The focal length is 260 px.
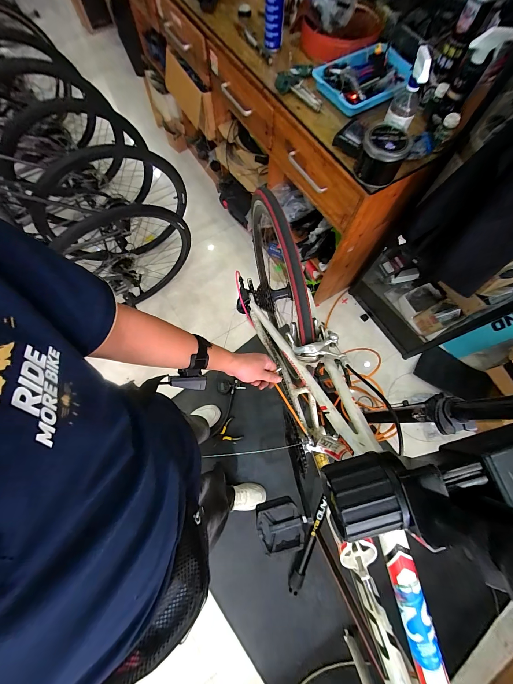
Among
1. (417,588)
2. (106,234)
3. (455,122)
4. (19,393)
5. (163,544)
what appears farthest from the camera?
(106,234)

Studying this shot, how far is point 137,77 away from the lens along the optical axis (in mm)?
1993

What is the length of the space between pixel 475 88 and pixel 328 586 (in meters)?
1.842

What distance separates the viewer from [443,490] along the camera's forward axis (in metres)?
0.180

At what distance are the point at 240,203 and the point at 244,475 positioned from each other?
1.483 m

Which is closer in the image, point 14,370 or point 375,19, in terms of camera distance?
point 14,370

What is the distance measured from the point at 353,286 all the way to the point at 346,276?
0.534 feet

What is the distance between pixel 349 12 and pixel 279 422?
71.88 inches

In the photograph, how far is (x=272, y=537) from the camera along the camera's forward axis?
585 millimetres

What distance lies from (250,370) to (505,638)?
65.14 inches

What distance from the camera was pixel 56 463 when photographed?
17.9 cm

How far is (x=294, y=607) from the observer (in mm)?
1084

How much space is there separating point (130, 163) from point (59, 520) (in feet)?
5.836

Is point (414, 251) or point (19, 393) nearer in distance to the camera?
point (19, 393)

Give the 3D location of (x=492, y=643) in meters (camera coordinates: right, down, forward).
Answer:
(0.984, 1.258, 1.096)

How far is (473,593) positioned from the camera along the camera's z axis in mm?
1212

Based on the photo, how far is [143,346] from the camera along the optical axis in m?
0.402

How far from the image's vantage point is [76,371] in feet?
0.748

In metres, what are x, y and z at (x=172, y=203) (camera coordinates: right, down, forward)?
(-0.450, -0.741, 1.406)

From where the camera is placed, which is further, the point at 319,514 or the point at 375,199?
the point at 319,514

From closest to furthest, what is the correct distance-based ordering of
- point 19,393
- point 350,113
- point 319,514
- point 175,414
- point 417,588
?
point 19,393 < point 417,588 < point 175,414 < point 350,113 < point 319,514

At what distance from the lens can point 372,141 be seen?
2.399ft

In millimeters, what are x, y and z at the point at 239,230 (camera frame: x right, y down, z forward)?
(-109, -715, 1675)
